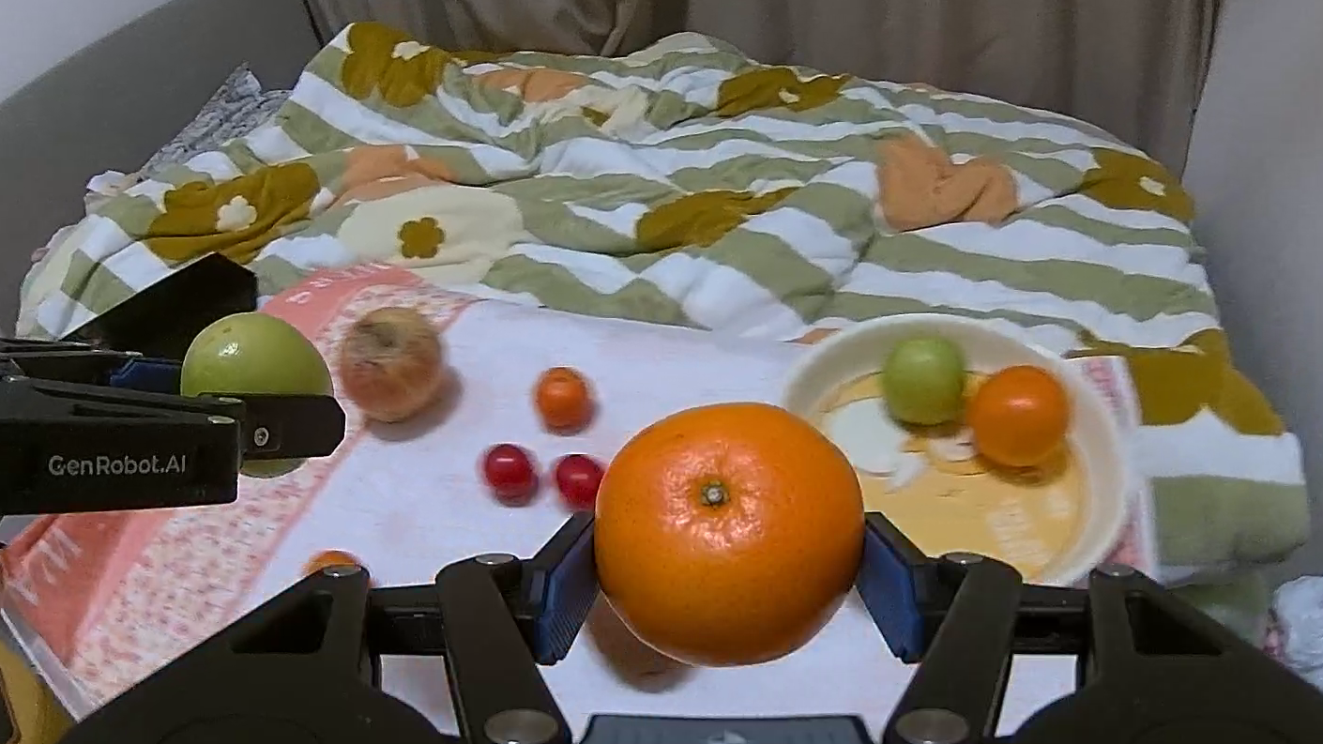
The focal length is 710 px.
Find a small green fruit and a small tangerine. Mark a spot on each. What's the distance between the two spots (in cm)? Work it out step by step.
Small green fruit: pixel (921, 380), depth ≈ 37.6 cm
Small tangerine: pixel (564, 398), depth ≈ 40.1 cm
Difference across the image ≈ 20.1 cm
Depth difference = 40.1 - 37.6 = 2.5 cm
Total distance = √(difference across the image² + depth difference²) = √(20.1² + 2.5²) = 20.3 cm
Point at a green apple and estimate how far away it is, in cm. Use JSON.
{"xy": [253, 368], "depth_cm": 17.3}
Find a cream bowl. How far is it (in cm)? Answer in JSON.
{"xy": [1102, 523], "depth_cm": 31.7}
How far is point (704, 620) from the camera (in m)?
0.114
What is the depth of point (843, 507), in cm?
12.2
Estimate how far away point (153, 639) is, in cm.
28.9
